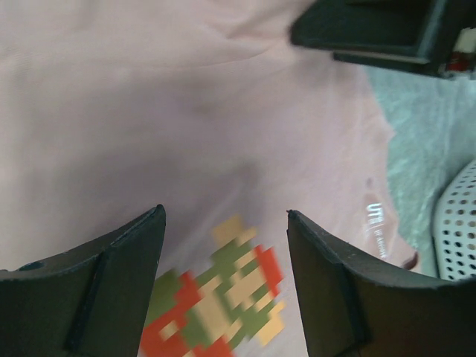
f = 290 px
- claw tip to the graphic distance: 0.07m
